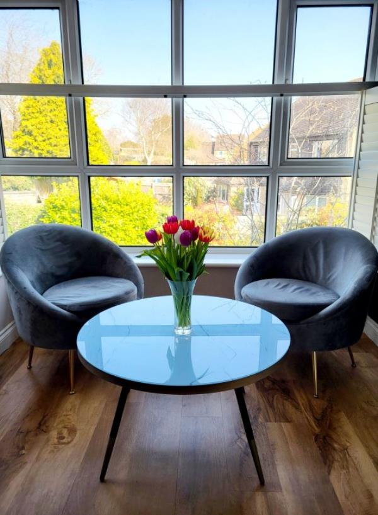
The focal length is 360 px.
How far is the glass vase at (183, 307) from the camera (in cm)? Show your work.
Opposite edges: (181, 281), (180, 335)
Actual size ≈ 22.6 cm
Size in pixels = √((181 − 180)² + (335 − 281)²) = 54 px
Depth = focal length × actual size / size in pixels = 360 × 22.6 / 54 = 150.7 cm
